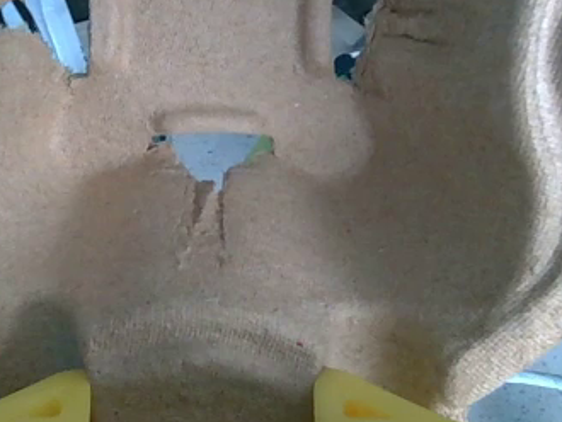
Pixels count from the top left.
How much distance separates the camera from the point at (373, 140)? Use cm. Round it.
10 cm from the camera.

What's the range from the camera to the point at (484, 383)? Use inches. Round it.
Roughly 4 in.

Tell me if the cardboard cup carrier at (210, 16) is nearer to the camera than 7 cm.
Nope.

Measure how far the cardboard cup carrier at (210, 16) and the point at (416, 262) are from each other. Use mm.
It comes to 51 mm.

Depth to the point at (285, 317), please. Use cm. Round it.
9 cm or so.

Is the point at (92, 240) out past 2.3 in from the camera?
Yep.

